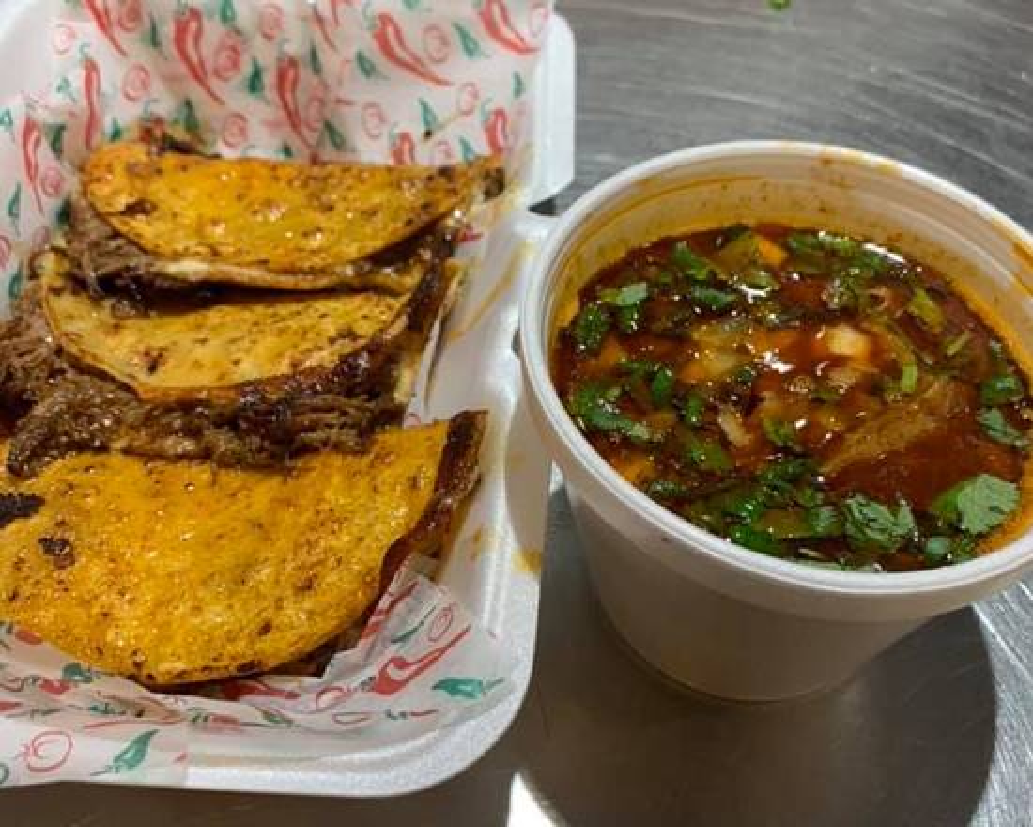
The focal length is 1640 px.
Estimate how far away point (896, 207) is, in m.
0.473
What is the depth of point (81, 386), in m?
0.493
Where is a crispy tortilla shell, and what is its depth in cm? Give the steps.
Position in the image: (267, 213)
Opposite edges: (91, 205), (496, 175)
Apparent size = √((496 - 91)² + (205 - 175)²) = 406 px
Actual size ≈ 13.5 cm
Distance from the camera = focal length · actual size / apparent size = 1640 · 13.5 / 406 = 54.5 cm
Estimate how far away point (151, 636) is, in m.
0.429
